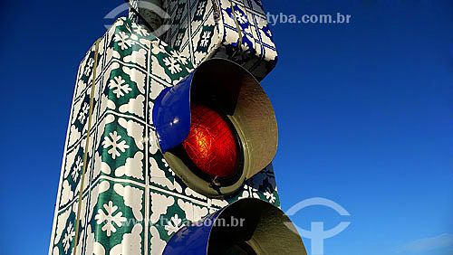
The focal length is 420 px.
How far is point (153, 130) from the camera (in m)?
0.967
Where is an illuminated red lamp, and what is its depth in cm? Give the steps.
Location: (211, 143)
Endpoints: (196, 104), (225, 176)
Size in pixels = √((225 − 196)² + (176 − 104)²) = 78 px
Physical size ≈ 18.5 cm
Distance from the camera = focal length × physical size / size in pixels = 420 × 18.5 / 78 = 99.6 cm
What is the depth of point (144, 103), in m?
0.981
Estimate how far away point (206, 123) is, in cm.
100.6
